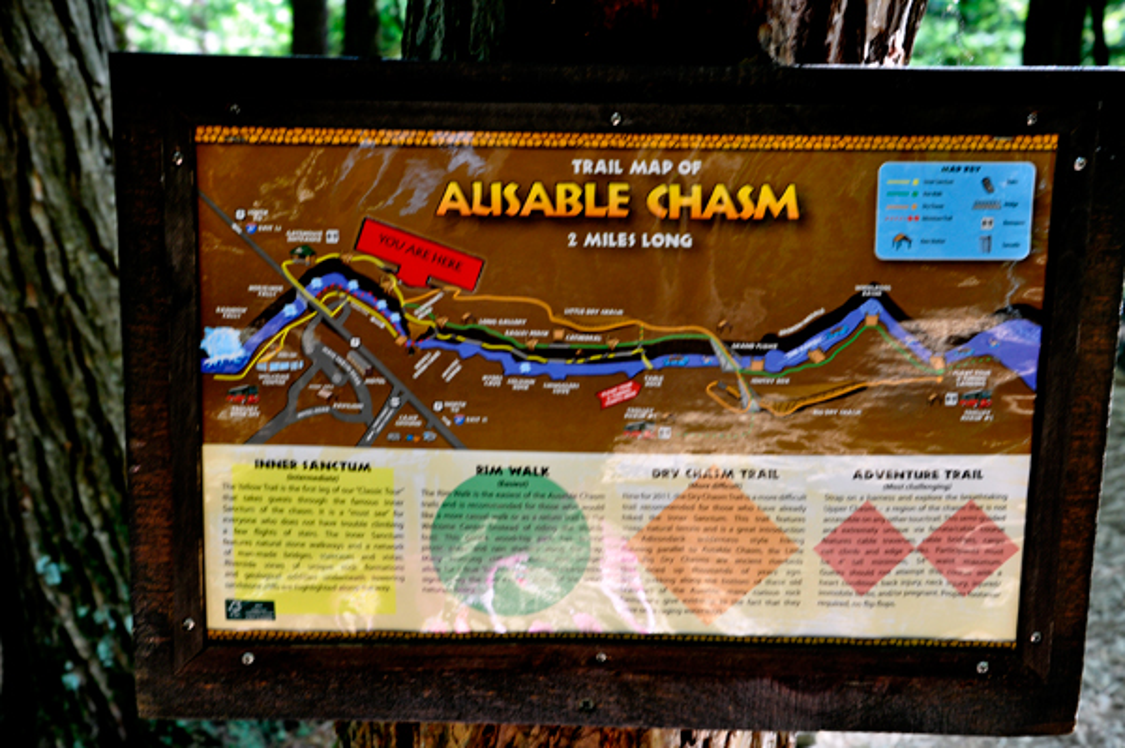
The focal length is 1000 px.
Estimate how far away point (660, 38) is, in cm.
106.3
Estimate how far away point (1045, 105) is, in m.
1.014
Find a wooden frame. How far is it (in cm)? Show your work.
Location: (615, 662)
Endpoints: (128, 385), (1103, 430)
Apparent size = √((1103 - 128)² + (430 - 385)²) = 976 px
Real size ≈ 103.6 cm
Distance from the camera = focal length · real size / apparent size = 1000 · 103.6 / 976 = 106.1 cm
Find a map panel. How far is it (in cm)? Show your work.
Location: (617, 383)
Endpoints: (205, 375), (1030, 390)
Apparent size = √((1030 - 205)² + (390 - 375)²) = 825 px
Real size ≈ 86.5 cm
Distance from the camera = focal length · real size / apparent size = 1000 · 86.5 / 825 = 104.8 cm
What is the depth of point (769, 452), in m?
1.062
